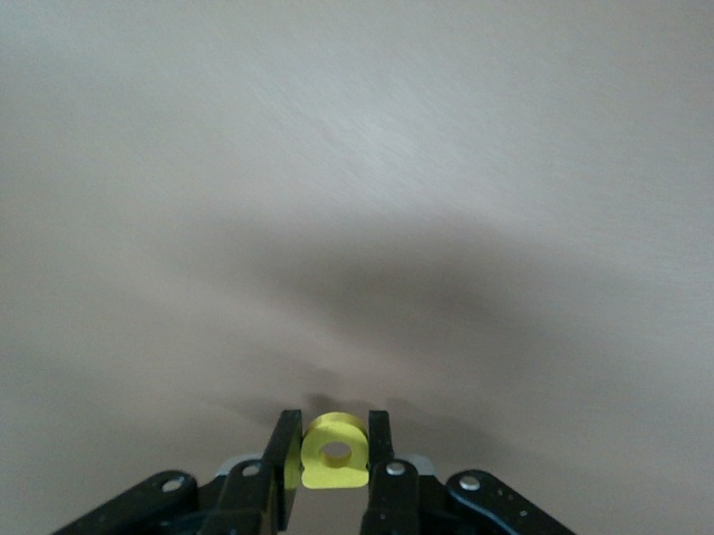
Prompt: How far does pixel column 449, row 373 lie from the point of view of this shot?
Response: I'd say 17.6 cm.

